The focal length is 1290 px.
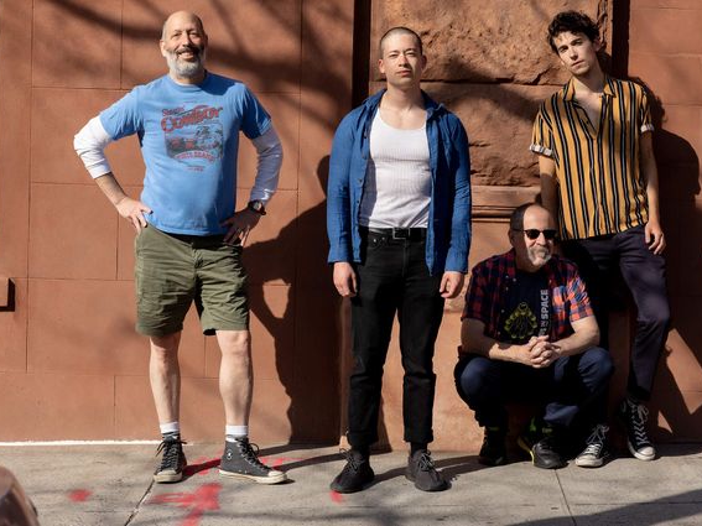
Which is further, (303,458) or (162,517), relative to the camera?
(303,458)

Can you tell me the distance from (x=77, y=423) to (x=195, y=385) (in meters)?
0.65

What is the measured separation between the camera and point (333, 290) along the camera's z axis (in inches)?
264

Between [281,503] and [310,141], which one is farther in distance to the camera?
[310,141]

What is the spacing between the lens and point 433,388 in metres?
5.87

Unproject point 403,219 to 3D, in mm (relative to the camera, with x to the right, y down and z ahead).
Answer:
(232, -194, 5760)

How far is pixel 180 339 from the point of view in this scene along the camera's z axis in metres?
6.46

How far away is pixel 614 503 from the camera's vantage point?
5.61 m

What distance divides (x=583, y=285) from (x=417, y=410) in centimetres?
100

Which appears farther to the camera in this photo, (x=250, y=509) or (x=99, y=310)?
(x=99, y=310)

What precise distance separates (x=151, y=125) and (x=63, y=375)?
1553 mm

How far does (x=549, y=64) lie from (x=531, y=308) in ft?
4.32

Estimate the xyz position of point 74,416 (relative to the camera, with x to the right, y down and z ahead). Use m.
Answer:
(-1.44, 0.80, 6.74)

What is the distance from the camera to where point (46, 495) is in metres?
5.82

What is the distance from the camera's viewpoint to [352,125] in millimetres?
5770

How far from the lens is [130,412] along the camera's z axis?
675 centimetres

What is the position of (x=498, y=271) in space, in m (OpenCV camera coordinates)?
(0.69, 0.04, 6.07)

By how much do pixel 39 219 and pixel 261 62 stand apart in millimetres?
1410

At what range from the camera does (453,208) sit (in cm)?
579

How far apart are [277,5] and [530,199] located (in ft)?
5.35

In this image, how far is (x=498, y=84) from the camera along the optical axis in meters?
6.57
